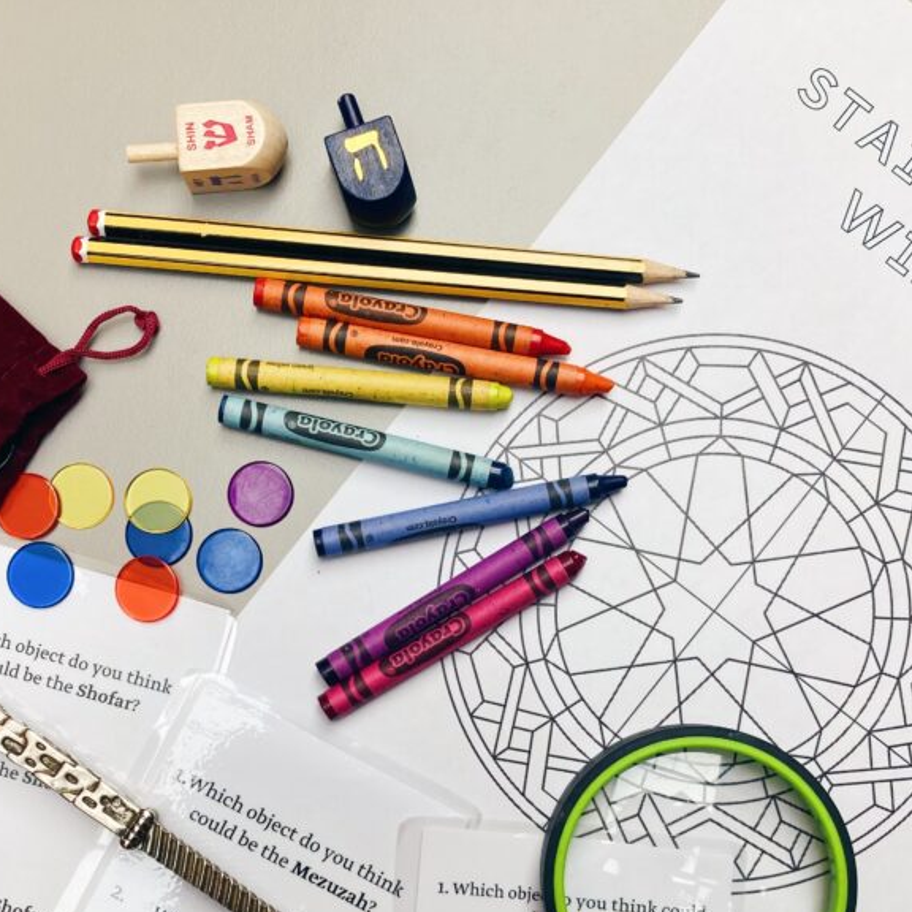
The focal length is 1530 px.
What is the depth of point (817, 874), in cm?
42.2
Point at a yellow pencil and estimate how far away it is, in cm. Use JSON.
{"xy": [368, 276], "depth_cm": 43.7}
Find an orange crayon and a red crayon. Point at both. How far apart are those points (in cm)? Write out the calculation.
Orange crayon: pixel (450, 357), depth ≈ 43.6 cm
Red crayon: pixel (402, 317), depth ≈ 43.8 cm
Offset across the image ≈ 1.8 cm
Depth offset = 43.8 - 43.6 = 0.2 cm
Total distance = sqrt(offset across the image^2 + depth offset^2) = sqrt(1.8^2 + 0.2^2) = 1.8 cm
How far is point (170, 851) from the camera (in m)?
0.430
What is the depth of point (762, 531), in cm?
43.5
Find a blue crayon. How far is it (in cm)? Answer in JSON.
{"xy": [464, 515], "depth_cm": 43.3}
